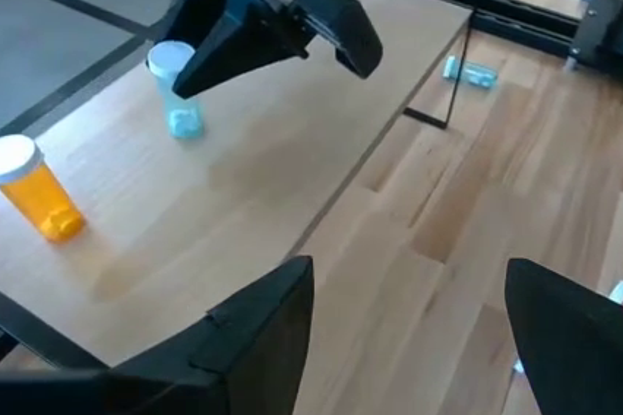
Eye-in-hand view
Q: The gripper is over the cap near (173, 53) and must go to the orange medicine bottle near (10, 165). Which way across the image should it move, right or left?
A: left
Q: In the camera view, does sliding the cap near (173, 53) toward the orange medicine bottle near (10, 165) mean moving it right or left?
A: left
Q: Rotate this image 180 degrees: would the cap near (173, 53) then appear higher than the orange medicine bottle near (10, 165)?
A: no
